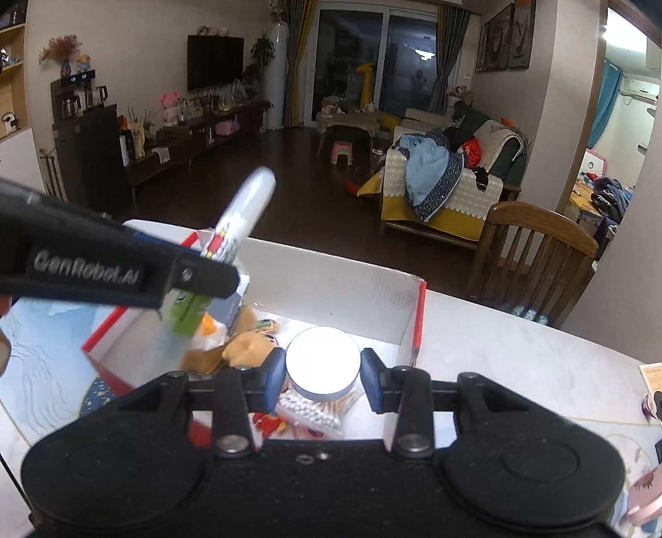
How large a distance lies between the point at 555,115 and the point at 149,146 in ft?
10.334

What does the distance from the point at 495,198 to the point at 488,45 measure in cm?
235.8

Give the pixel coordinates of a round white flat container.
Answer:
(323,364)

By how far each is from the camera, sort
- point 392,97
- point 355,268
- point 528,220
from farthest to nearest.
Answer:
1. point 392,97
2. point 528,220
3. point 355,268

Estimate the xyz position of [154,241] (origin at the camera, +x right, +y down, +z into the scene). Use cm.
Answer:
(-5.1, -1.2, 8.2)

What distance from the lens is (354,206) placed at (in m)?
2.279

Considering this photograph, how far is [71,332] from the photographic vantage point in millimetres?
342

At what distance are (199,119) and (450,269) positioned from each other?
9.716ft

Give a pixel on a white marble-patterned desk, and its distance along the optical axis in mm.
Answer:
(517, 360), 370 mm

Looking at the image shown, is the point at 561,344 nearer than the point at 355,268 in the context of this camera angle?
No

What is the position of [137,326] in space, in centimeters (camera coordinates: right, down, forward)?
(-19.5, 4.5, 27.6)

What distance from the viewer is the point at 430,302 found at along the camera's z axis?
0.452 m

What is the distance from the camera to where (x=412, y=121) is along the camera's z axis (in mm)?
3656

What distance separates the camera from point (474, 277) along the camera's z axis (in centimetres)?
93.2

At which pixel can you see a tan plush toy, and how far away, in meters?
(248,345), 0.270 meters

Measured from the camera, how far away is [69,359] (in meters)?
0.309

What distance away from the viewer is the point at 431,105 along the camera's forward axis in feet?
12.097

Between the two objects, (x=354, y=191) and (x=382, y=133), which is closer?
(x=354, y=191)

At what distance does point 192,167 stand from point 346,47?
2.895m

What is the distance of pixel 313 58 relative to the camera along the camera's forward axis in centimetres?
373.7
